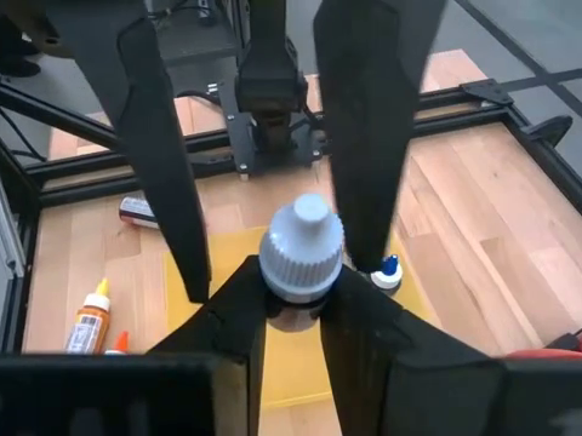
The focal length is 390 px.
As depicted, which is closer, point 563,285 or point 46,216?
point 563,285

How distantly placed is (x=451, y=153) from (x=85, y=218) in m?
0.54

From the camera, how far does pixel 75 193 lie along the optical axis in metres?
0.54

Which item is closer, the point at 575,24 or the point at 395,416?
the point at 395,416

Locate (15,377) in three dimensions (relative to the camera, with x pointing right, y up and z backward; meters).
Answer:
(-0.024, -0.014, -0.032)

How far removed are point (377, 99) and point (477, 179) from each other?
55.3cm

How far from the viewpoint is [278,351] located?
431 mm

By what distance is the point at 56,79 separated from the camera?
2.00 m

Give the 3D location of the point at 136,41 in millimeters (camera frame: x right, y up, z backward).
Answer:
(-30, 34, -72)

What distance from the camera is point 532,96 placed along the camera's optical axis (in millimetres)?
2022

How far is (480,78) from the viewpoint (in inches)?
28.30

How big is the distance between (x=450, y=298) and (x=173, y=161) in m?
0.46

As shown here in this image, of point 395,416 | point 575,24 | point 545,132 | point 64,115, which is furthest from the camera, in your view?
point 575,24

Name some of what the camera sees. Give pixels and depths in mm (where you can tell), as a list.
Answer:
- food coloring bottle (300, 257): 78 mm
- small bottle (386, 273)

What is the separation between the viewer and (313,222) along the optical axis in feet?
0.24

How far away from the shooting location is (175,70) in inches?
72.88

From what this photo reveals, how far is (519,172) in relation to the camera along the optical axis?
0.59 metres

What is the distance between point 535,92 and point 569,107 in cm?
15.9
